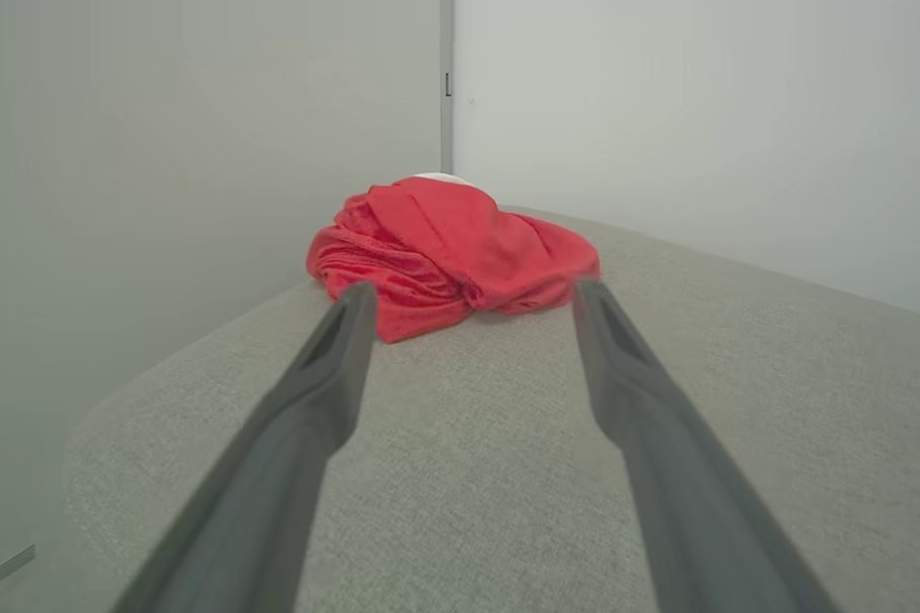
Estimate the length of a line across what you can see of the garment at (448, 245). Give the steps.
True size ≈ 12.0 cm
Endpoints: (433, 175), (465, 319)
Apparent size = √((465 - 433)² + (319 - 175)²) = 148 px
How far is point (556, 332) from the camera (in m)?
0.362
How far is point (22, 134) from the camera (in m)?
0.387
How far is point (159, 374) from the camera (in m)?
0.329
